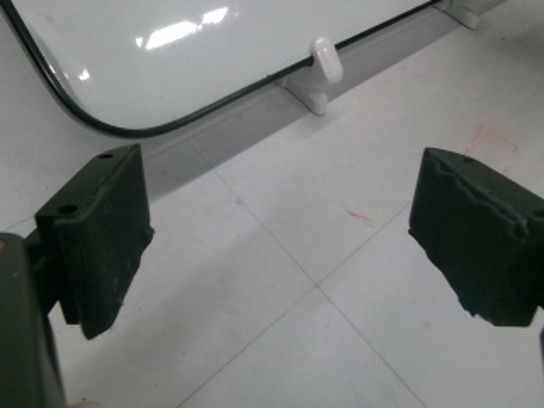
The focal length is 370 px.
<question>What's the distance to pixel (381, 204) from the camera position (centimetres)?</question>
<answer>18.3</answer>
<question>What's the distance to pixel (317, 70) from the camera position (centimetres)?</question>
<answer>18.4</answer>
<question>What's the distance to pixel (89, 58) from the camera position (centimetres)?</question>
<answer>12.7</answer>
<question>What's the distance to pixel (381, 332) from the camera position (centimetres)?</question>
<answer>14.9</answer>
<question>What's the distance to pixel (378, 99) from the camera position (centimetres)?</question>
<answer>22.3</answer>
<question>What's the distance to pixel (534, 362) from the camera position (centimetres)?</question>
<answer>15.4</answer>
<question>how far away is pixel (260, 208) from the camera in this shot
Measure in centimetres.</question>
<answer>16.8</answer>
